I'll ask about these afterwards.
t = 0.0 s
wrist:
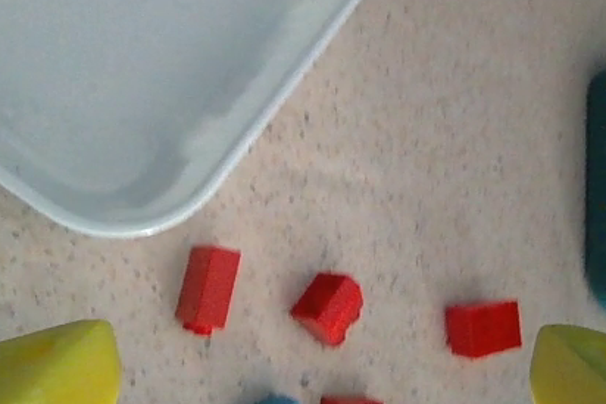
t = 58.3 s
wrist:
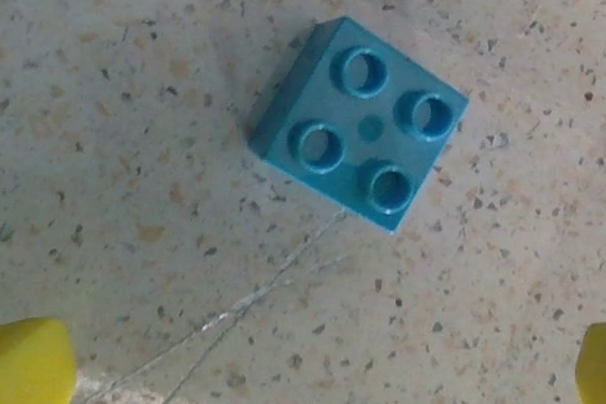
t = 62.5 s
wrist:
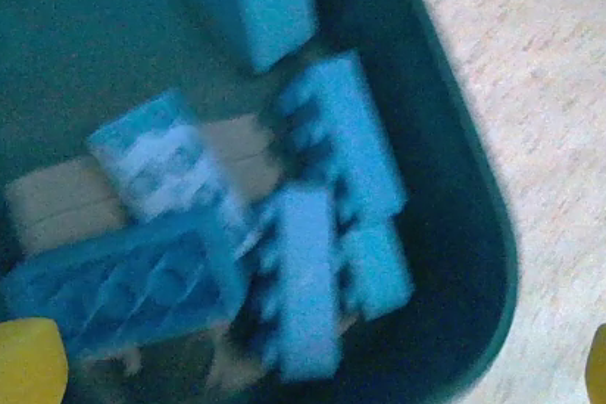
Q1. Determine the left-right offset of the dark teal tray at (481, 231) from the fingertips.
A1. 56 mm to the right

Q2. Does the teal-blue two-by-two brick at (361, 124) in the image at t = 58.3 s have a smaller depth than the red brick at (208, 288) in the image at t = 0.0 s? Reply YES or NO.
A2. YES

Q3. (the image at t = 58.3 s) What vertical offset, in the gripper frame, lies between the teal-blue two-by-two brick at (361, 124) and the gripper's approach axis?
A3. 27 mm up

